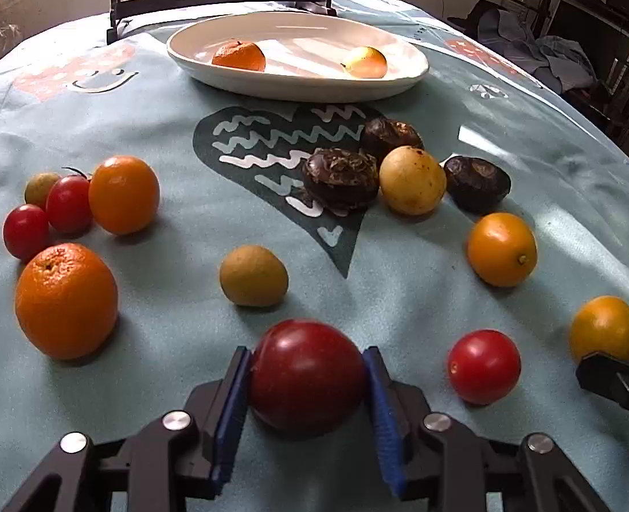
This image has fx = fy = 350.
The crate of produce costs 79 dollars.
Operator: Which is nearer in depth, the dark red tomato at (305,383) or the small red tomato at (484,367)? Format: JSON
Robot: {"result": "dark red tomato"}
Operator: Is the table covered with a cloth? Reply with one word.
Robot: Yes
Operator: Compute the depth difference, the yellow fruit at (366,63) minus the point at (352,181). Answer in inches. Format: JSON
Robot: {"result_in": 4}
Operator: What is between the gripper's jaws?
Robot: A dark red round fruit
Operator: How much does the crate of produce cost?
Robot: The crate of produce costs 79 dollars.
Operator: Could you work out the distance between the point at (199,17) and the brownish round fruit at (254,276), in inches? Format: JSON
Robot: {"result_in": 21}
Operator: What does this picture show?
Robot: A gripper is at work over a cloth-covered table scattered with round fruits, tomatoes and dark wrinkled items, with a white dish at the back.
Operator: Estimate how far from the lens the brownish round fruit at (254,276) is. Answer in inches. Format: JSON
Robot: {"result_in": 5}
